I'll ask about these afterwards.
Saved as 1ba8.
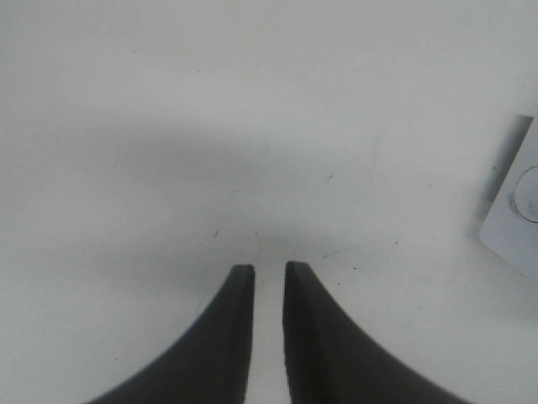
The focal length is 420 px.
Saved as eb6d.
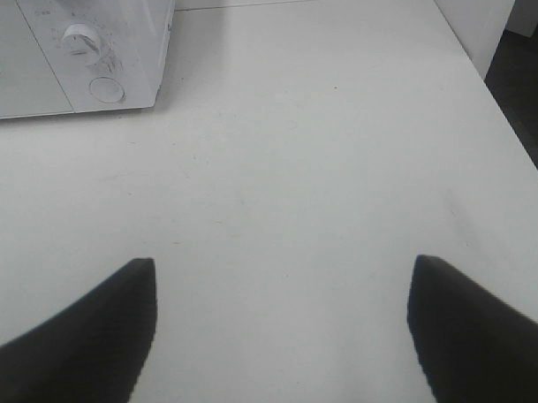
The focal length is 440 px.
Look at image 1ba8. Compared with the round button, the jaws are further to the left in the image.
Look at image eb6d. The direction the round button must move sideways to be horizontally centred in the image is right.
